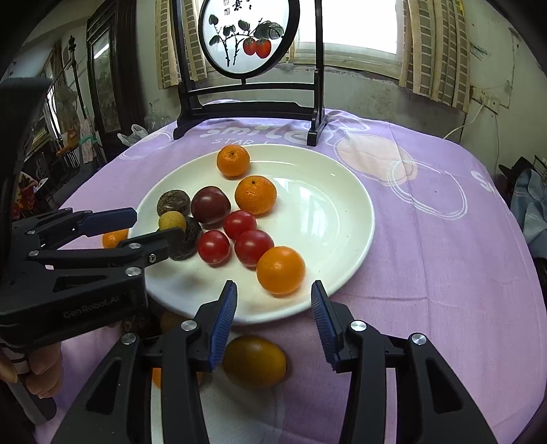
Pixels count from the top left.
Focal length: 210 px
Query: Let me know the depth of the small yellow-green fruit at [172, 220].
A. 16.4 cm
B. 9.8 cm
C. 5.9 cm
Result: A
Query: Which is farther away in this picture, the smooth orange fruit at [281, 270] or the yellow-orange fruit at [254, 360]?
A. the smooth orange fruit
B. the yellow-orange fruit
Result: A
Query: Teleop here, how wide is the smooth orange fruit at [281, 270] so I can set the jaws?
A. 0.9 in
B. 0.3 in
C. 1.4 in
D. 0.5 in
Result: C
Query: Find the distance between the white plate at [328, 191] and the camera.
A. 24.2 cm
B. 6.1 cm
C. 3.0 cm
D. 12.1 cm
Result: A
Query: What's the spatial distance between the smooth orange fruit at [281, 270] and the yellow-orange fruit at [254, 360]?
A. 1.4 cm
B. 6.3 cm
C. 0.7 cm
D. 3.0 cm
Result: B
